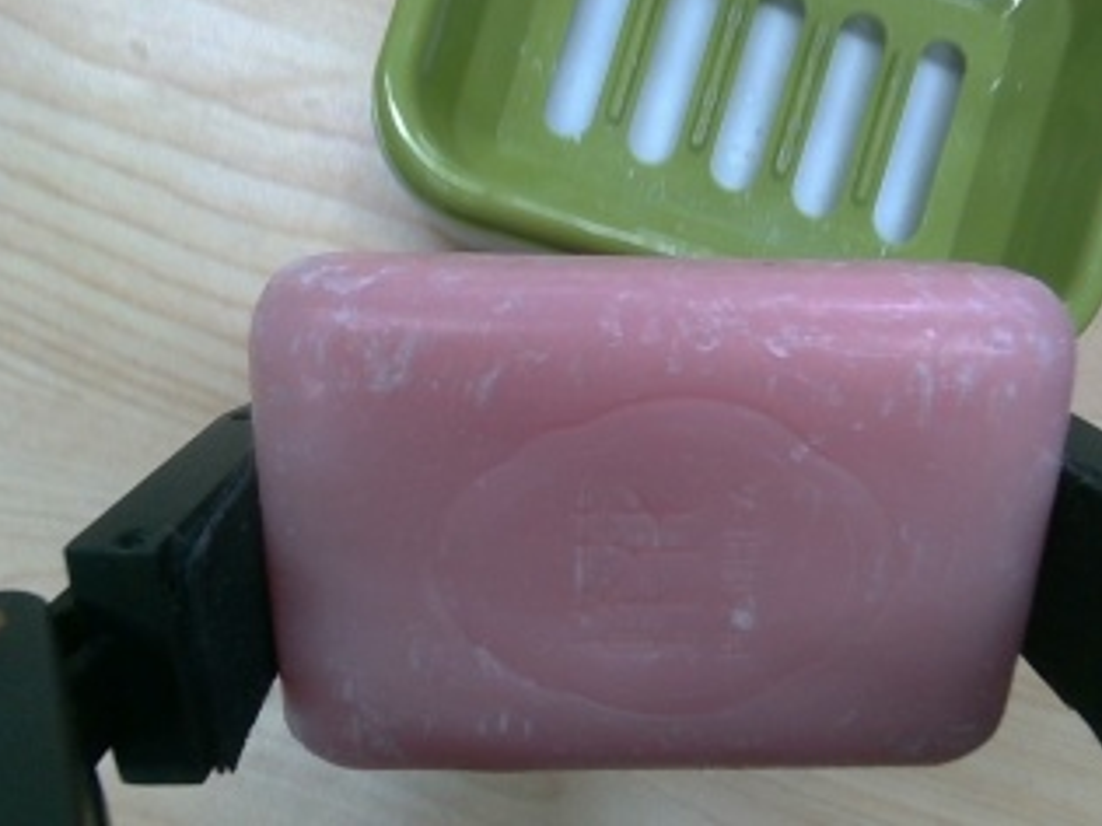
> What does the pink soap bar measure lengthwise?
7.6 cm
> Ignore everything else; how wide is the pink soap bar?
5.0 cm
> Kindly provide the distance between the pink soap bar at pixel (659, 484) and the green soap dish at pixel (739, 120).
11.0 cm
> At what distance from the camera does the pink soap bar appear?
6.9 cm
